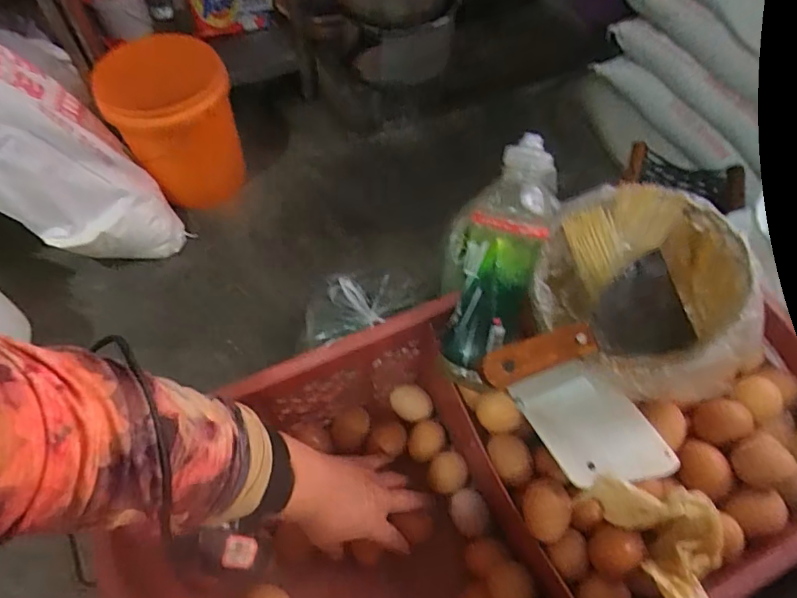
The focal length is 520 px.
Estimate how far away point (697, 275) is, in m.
0.396
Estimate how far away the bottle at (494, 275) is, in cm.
48.6
